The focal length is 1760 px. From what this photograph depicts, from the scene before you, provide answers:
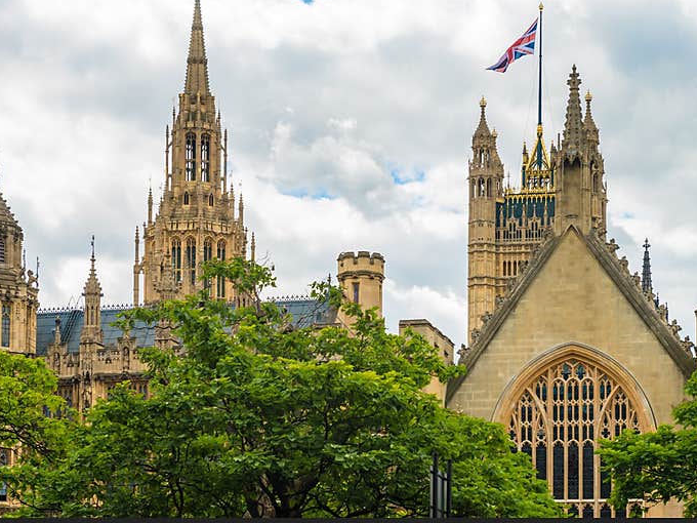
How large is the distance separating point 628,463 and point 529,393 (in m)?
13.5

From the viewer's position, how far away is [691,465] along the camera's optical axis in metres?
45.5

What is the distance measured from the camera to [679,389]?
57579 mm

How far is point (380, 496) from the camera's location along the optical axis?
4165cm

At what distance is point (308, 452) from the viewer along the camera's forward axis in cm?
4103

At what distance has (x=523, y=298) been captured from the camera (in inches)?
2327

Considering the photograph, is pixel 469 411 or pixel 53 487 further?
pixel 469 411

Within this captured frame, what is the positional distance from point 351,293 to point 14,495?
67.2ft

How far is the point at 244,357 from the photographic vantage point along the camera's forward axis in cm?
4251

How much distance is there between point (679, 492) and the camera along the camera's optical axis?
46077 millimetres

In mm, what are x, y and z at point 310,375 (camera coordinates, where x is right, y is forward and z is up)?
(-904, 41337, -2688)

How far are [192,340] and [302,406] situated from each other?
13.3 ft

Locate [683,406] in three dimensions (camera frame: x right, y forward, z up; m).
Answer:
(9.21, 48.28, -3.99)

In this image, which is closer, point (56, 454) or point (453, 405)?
point (56, 454)

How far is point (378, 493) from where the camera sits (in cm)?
4209

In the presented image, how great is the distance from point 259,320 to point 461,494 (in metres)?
8.14

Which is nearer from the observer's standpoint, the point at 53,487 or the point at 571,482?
the point at 53,487

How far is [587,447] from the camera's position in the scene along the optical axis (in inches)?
2313

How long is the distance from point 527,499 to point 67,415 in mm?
15805

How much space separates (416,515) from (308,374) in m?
4.59
